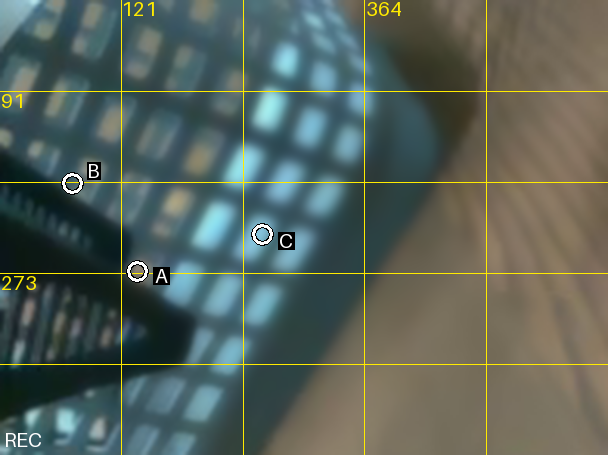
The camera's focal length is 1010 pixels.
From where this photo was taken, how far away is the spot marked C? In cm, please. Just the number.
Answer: 50.1
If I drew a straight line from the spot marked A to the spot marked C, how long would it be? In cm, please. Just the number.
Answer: 6.4
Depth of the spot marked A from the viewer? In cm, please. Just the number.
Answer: 49.4
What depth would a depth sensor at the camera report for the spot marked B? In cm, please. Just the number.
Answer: 46.2
